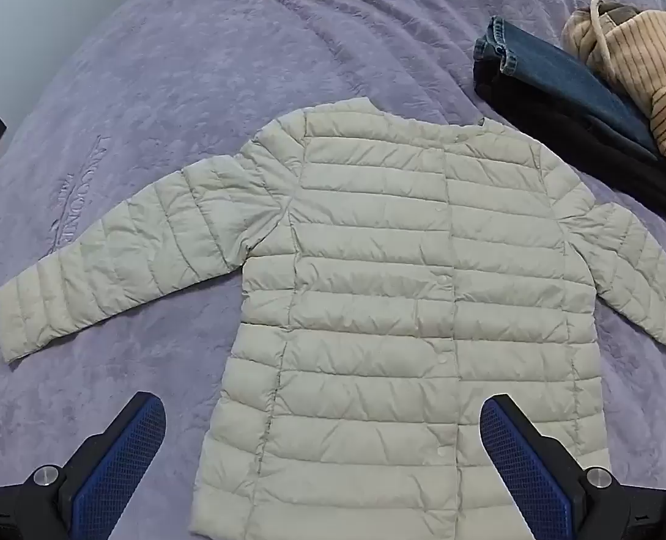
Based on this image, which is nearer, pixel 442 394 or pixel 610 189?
pixel 442 394

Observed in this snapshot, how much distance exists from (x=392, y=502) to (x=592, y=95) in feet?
2.163

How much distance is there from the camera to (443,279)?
375 millimetres

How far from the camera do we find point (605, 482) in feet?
0.192

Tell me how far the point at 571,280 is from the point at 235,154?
44.8cm

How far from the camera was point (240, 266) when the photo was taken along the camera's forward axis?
39.5 cm

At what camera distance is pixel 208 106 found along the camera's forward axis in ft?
1.697

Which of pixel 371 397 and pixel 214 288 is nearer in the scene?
pixel 371 397

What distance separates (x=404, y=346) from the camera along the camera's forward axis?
0.341 m

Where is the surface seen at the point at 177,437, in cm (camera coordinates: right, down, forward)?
(-15.0, 16.1, 31.6)

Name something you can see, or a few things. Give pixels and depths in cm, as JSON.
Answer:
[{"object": "purple blanket", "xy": [256, 54], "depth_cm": 59.1}, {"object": "cream quilted puffer jacket", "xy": [397, 322], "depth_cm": 35.1}]

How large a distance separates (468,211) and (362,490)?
1.043 ft

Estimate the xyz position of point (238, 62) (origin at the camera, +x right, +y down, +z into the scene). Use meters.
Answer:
(-0.164, -0.372, 0.580)

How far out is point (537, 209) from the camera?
422 mm

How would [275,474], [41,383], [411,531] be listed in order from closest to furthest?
[411,531]
[275,474]
[41,383]

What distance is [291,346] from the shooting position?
13.38 inches

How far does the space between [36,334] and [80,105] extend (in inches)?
17.24

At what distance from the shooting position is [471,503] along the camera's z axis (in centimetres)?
26.9
